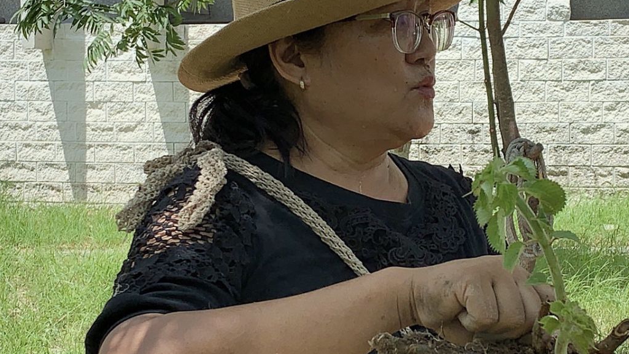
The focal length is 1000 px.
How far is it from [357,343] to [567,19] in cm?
709

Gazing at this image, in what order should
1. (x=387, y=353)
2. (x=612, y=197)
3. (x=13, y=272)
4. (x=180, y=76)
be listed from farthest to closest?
(x=612, y=197) > (x=13, y=272) > (x=180, y=76) > (x=387, y=353)

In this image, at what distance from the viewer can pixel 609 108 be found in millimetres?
8069

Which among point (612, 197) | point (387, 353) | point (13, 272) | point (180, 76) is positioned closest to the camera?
point (387, 353)

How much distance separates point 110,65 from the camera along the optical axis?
8.65 metres

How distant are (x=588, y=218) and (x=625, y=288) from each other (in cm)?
203

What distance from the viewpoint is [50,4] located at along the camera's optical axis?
14.2 ft

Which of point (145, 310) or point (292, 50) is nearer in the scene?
point (145, 310)

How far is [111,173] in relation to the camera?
8.81 m

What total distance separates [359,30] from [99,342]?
73cm

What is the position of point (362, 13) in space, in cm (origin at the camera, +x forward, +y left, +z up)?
(182, -9, 30)

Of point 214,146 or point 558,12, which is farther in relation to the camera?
point 558,12

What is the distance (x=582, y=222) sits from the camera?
687 centimetres

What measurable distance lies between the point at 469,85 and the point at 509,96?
11.0 ft

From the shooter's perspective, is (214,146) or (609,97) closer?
(214,146)

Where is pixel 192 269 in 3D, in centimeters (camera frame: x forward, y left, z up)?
(151, 18, -14)

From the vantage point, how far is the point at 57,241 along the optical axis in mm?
7222

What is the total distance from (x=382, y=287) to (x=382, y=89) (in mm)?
527

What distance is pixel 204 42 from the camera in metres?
1.90

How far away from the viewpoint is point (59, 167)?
887 centimetres

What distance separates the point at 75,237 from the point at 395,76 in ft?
19.2

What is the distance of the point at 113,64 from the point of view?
8645 mm

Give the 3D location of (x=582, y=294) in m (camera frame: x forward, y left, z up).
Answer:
(4.93, -1.34, -0.59)
